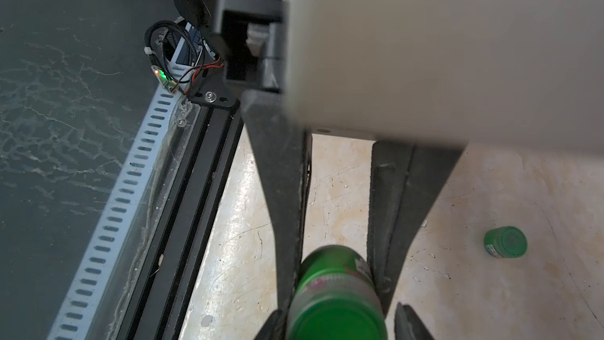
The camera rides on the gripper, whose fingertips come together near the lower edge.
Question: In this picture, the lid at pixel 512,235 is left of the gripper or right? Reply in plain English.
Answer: Should be right.

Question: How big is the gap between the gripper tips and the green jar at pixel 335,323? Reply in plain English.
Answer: 14 millimeters, roughly.

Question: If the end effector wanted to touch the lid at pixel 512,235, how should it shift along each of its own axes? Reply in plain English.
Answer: The gripper should go 198 millimeters to the right, 114 millimeters down and 184 millimeters forward.

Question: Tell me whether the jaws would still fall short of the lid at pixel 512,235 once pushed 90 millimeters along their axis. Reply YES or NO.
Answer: YES

